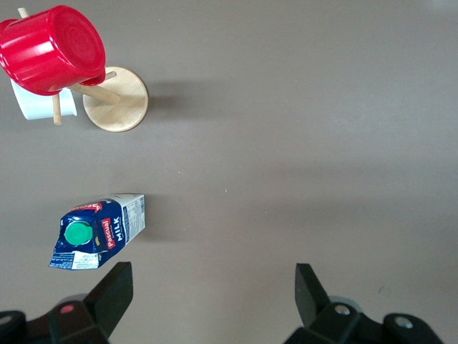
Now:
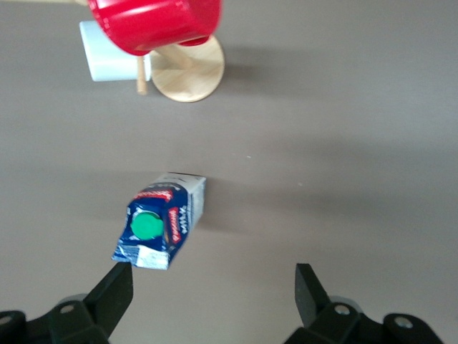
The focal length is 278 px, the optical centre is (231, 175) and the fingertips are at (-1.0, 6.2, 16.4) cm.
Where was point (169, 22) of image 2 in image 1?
[60, 71]
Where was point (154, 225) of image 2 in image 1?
[85, 232]
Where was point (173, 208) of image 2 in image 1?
[106, 219]
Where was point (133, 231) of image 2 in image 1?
[66, 239]
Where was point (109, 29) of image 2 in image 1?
[19, 80]
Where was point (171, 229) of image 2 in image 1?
[106, 237]
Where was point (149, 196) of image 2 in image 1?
[81, 209]
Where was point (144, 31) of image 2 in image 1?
[44, 78]
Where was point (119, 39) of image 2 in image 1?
[29, 86]
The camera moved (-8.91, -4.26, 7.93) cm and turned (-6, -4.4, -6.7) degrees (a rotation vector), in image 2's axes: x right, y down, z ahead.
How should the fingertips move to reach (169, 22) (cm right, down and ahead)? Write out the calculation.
Match in image 1: (60, 71)
Lens distortion: small
Without the rotation = (60, 71) rotated by (6, 4.4, 6.7) degrees = (96, 23)
Disparity in x = 96 - 169 = -73 px
Pixels from centre = 96 - 231 = -135 px
Depth = (focal length * move right - pixels from centre * move ahead) / disparity = (278 * (-8.91) - (-135) * 7.93) / (-73) = (-2476.98 - (-1070.55)) / (-73) = -1406.43 / (-73) = 19.3 cm
Right of the camera = (x - centre x) * depth / focal length = (169 - 231) * 19.3 / 278 = -4.3 cm
Down from the camera = (y - centre y) * depth / focal length = (22 - 175) * 19.3 / 278 = -10.6 cm
From the fingertips = (right, down, depth) - fingertips = (-4.3, -10.6, 19.3) - (-1.0, 6.2, 16.4) = (-3.3, -16.8, 2.9) cm
Between the fingers? no
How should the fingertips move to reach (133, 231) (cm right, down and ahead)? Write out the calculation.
Match in image 1: (66, 239)
Lens distortion: small
Without the rotation = (66, 239) rotated by (6, 4.4, 6.7) degrees = (91, 190)
Disparity in x = 91 - 133 = -42 px
Pixels from centre = 91 - 231 = -140 px
Depth = (focal length * move right - pixels from centre * move ahead) / disparity = (278 * (-8.91) - (-140) * 7.93) / (-42) = (-2476.98 - (-1110.2)) / (-42) = -1366.78 / (-42) = 32.5 cm
Right of the camera = (x - centre x) * depth / focal length = (133 - 231) * 32.5 / 278 = -11.5 cm
Down from the camera = (y - centre y) * depth / focal length = (231 - 175) * 32.5 / 278 = 6.5 cm
From the fingertips = (right, down, depth) - fingertips = (-11.5, 6.5, 32.5) - (-1.0, 6.2, 16.4) = (-10.5, 0.3, 16.1) cm
Between the fingers? no
